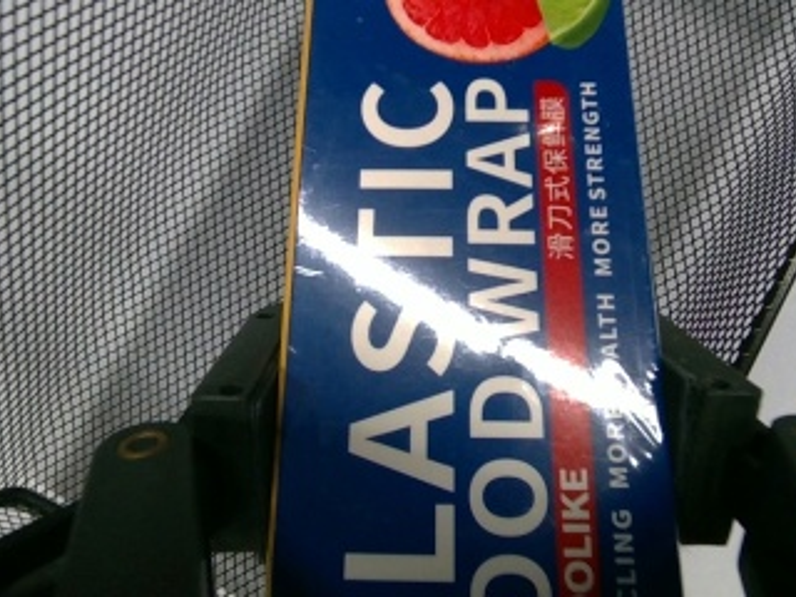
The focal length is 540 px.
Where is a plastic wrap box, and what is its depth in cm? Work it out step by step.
Pixel: (476, 324)
Opposite edges: (287, 298), (652, 298)
Apparent size = 652 - 287 = 365 px
Physical size ~ 5.2 cm
Distance = focal length * physical size / apparent size = 540 * 5.2 / 365 = 7.7 cm
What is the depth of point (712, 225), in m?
0.184
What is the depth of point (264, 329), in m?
0.088
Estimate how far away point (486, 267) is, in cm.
7.8
